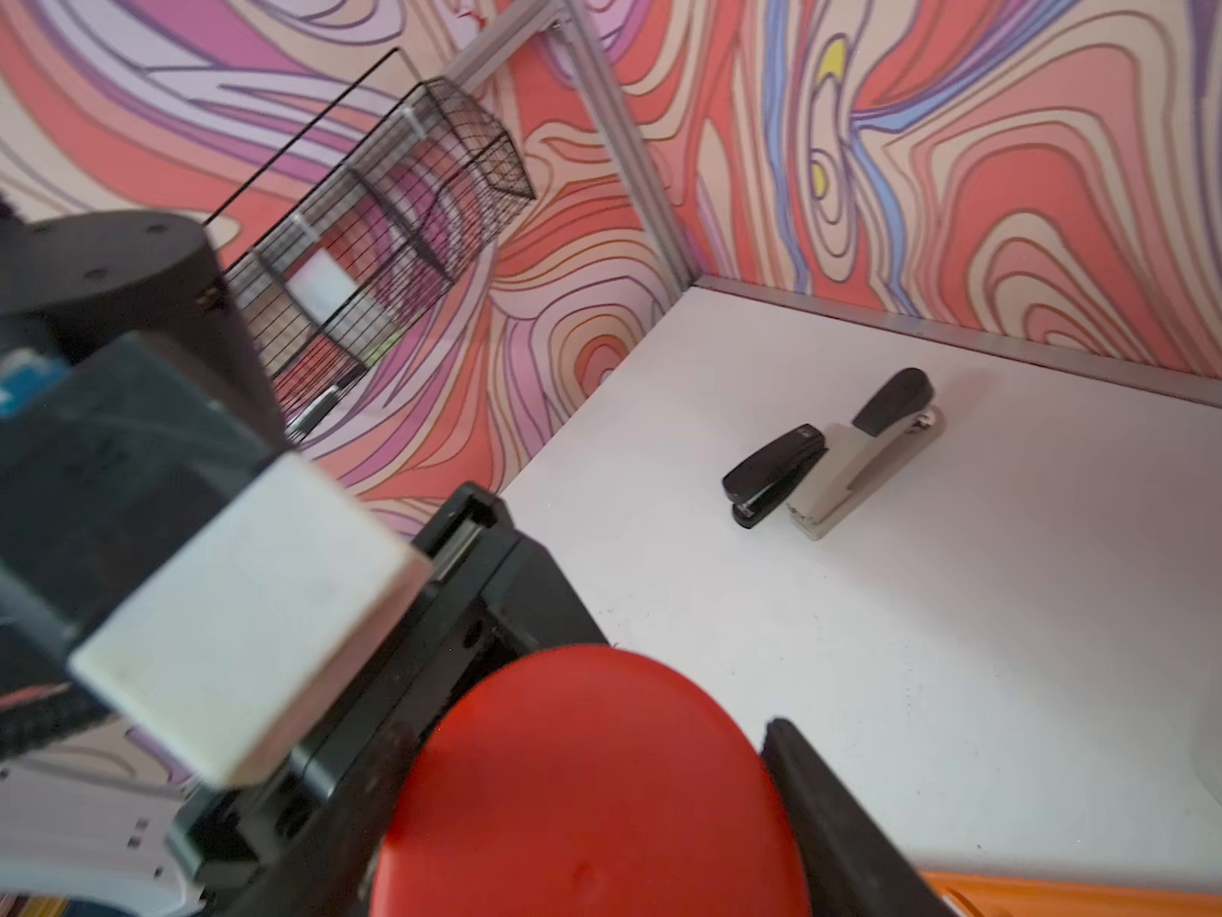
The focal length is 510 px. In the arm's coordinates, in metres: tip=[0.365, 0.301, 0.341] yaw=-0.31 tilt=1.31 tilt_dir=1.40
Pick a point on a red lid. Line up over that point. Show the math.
Red lid: at (587, 794)
Spot straight below the gripper: (599, 750)
Offset right in the picture: about 0.006 m (as if seen from straight overhead; perspective puts the point's pixel left of the landing spot)
Offset up in the picture: about -0.011 m
Picture right, in the arm's axes = (cos(yaw), sin(yaw)) = (cos(-0.31), sin(-0.31)) = (0.952, -0.305)
Picture up, in the arm's axes = (-sin(yaw), cos(yaw)) = (0.305, 0.952)
Move = offset right * picture right + offset up * picture up = 0.006 * (0.952, -0.305) + (-0.011) * (0.305, 0.952) = (0.002, -0.012) m
Target = tip + move = (0.365, 0.301) + (0.002, -0.012) = (0.367, 0.289) m
Distance to move = sqrt(0.002^2 + (-0.012)^2) = 0.012 m
Lined up to begin with (within 0.02 m)? 0.012 < 0.02, so yes
